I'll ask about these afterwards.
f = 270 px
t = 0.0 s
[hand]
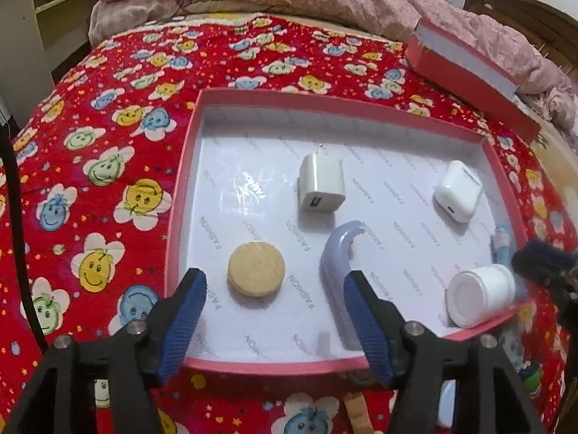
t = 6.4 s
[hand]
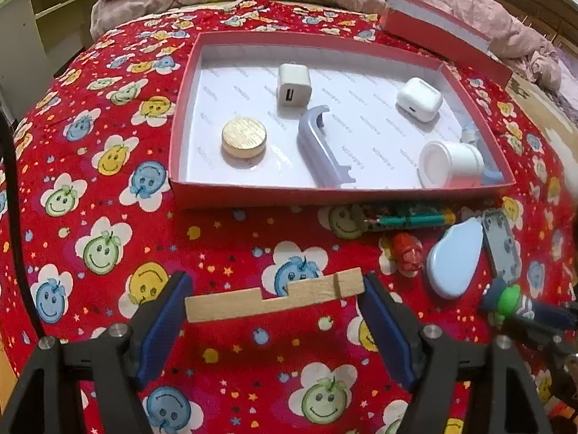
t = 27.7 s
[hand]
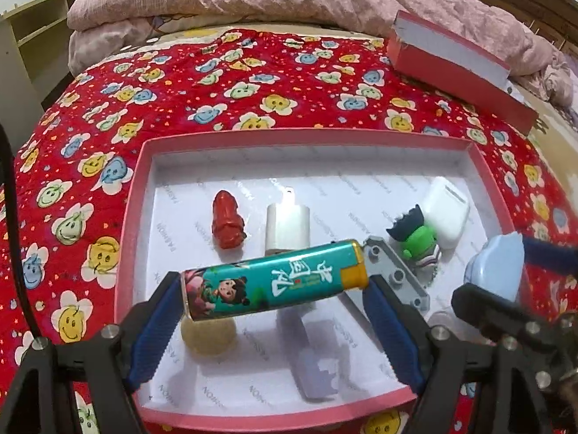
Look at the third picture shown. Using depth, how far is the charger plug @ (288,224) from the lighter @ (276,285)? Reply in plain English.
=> It's about 50 millimetres.
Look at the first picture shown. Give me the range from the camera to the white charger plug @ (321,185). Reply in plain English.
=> Roughly 156 millimetres from the viewpoint.
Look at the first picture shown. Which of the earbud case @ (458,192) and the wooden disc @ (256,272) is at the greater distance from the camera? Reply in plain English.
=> The earbud case is deeper.
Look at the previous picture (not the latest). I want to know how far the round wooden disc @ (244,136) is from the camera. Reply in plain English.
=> About 177 millimetres from the camera.
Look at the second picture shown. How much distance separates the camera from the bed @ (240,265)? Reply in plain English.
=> Roughly 151 millimetres.
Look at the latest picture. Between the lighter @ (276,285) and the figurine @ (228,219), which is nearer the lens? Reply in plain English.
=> the lighter
